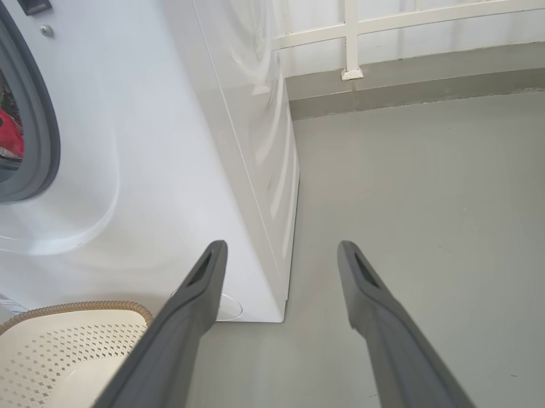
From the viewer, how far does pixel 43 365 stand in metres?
0.430

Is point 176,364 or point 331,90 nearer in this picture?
point 176,364

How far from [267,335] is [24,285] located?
1.307 feet

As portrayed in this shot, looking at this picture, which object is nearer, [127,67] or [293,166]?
[127,67]

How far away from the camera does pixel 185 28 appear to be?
18.0 centimetres

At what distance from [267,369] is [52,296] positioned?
1.224ft

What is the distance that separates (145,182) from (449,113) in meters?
0.848

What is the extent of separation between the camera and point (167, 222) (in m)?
0.286

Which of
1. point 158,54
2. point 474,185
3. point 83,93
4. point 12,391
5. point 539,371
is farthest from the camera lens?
point 474,185

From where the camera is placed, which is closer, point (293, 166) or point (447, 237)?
point (447, 237)

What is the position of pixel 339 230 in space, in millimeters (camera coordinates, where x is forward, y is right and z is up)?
(560, 132, -54)

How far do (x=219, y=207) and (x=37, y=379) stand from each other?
44.5cm

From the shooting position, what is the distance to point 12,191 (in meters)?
0.311

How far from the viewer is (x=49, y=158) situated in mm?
267

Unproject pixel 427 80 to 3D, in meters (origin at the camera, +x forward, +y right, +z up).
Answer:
(0.830, 0.462, 0.370)

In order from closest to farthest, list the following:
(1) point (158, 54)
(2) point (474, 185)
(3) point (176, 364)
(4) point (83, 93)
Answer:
(3) point (176, 364) < (1) point (158, 54) < (4) point (83, 93) < (2) point (474, 185)

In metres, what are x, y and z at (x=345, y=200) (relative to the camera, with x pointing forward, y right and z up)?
(0.619, 0.160, 0.007)

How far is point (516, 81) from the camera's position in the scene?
0.790 metres

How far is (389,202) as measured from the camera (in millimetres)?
587

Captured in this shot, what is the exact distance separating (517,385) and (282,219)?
361mm

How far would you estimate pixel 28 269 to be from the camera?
401 mm

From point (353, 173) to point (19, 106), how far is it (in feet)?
2.006

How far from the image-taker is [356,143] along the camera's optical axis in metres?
0.774
